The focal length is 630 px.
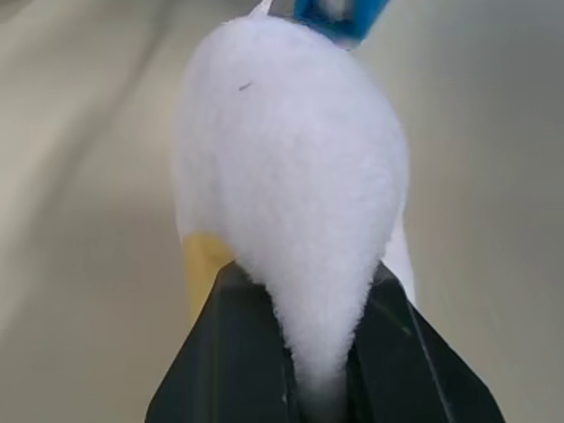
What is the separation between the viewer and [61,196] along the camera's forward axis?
142mm

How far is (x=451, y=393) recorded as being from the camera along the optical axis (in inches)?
2.50

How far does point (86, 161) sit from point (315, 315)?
0.101 meters

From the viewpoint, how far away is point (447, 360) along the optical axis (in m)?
0.066

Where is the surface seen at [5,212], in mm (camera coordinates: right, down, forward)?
(-62, 0, 137)

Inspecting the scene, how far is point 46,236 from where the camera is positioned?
13.6 centimetres

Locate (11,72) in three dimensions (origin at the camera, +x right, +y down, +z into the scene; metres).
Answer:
(-0.072, -0.037, 0.161)

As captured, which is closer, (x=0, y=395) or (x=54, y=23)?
(x=0, y=395)

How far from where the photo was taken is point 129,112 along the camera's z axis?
0.530 feet

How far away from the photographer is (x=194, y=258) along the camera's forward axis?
8.8 centimetres

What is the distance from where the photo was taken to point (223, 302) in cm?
6.7

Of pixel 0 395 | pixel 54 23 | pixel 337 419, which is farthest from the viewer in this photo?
pixel 54 23

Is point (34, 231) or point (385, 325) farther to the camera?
point (34, 231)

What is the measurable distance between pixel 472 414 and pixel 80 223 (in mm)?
102

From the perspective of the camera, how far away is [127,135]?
15.7 centimetres

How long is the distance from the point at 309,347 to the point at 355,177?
0.020m

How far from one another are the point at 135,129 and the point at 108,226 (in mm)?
30

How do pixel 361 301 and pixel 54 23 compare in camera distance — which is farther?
pixel 54 23

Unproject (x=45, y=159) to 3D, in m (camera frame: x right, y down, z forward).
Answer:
(-0.057, -0.012, 0.147)

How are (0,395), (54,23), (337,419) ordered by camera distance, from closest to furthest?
(337,419), (0,395), (54,23)

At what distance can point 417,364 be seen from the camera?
0.064 metres

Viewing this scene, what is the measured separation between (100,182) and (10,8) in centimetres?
6.8
